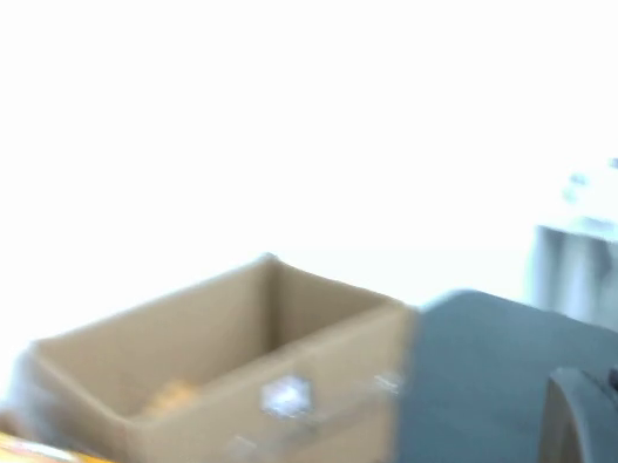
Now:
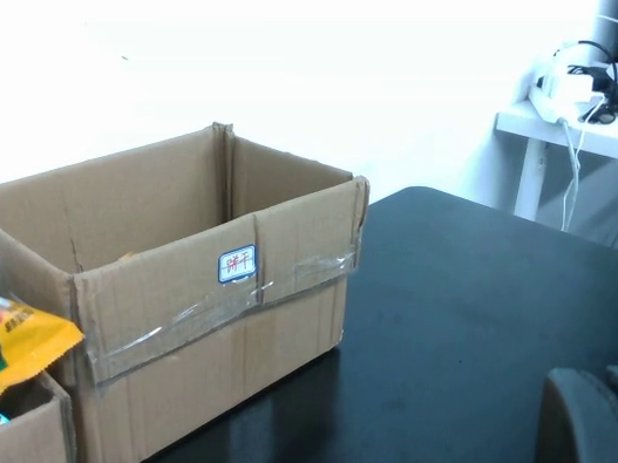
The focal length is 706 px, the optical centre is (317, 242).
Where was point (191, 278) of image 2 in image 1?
[244, 416]
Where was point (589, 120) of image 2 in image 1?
out of view
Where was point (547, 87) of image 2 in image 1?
[587, 184]
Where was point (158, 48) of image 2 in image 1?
[209, 190]
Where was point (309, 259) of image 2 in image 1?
[356, 387]
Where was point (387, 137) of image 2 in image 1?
[430, 246]
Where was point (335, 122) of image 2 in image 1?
[378, 237]
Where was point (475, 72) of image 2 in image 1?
[513, 175]
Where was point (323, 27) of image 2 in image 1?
[361, 152]
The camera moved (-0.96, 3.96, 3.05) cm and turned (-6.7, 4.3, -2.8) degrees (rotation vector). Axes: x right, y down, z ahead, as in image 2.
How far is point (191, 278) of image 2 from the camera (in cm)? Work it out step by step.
Same point in image 1: (244, 416)
Lens distortion: small
Corrected for the turn = (244, 416) rotated by (6.7, -4.3, 2.8) degrees = (186, 327)
Parallax in y = 327 - 278 = 49 px
Pixels from centre = 327 - 242 = 85 px
Depth = (focal length * move down - pixels from centre * move ahead) / parallax = (706 * 3.96 - 85 * 3.05) / 49 = (2795.76 - 259.25) / 49 = 2536.51 / 49 = 51.8 cm
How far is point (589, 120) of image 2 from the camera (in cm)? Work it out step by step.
Same point in image 1: out of view, so can't triangulate
Depth by eye: about 120.8 cm
